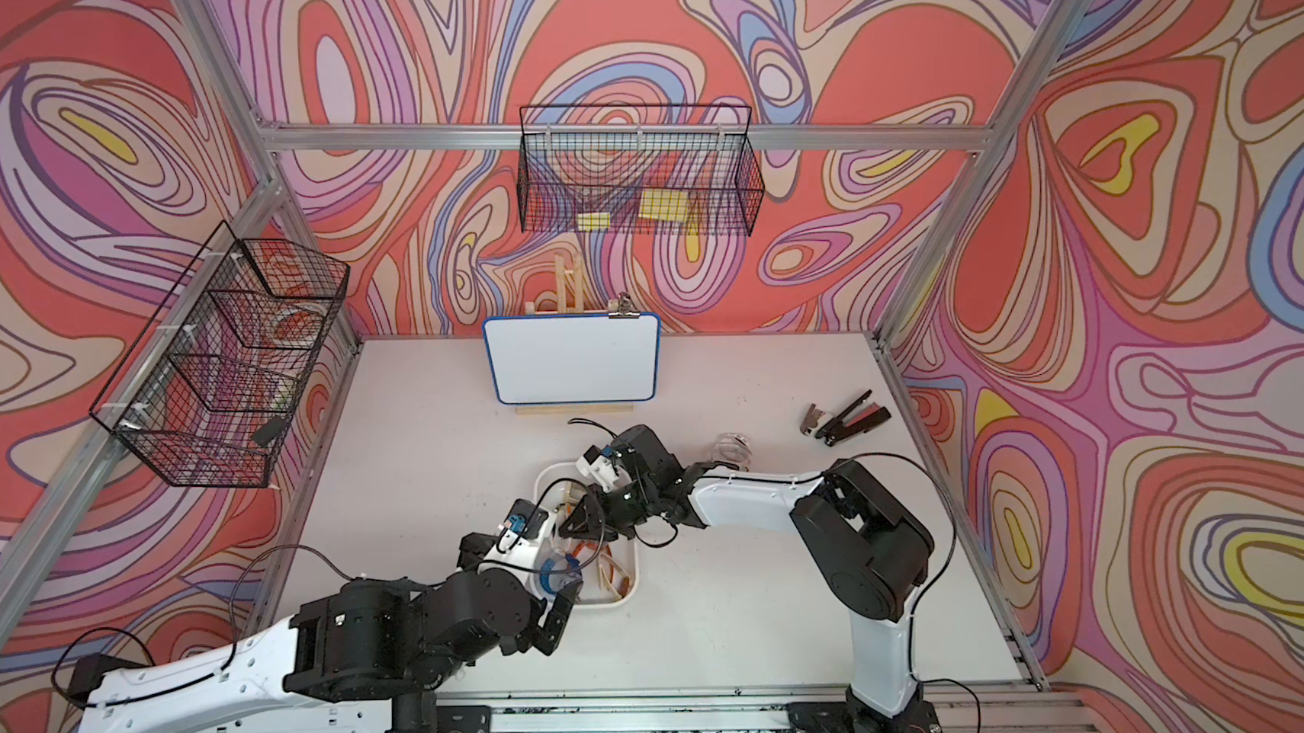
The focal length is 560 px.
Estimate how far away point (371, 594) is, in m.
0.470
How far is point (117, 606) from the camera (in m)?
0.661
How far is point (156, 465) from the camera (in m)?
0.666
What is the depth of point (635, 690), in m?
0.809
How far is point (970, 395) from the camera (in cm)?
99.2
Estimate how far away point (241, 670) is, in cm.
43.5
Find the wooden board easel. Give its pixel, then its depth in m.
(566, 286), 0.906 m
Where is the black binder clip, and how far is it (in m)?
(624, 311), 0.908 m
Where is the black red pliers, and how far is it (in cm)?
(832, 428), 104.5 cm
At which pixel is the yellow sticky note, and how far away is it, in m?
(671, 205), 0.913 m
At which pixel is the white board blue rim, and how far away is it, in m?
(532, 360), 0.988 m
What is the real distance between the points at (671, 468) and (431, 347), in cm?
69.7
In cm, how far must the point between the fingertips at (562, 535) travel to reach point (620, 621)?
15.5
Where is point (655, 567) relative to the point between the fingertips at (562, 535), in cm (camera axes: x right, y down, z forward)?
15.0, 6.2, 3.8
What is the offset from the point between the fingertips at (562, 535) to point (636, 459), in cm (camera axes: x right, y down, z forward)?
10.7, -13.5, -12.2
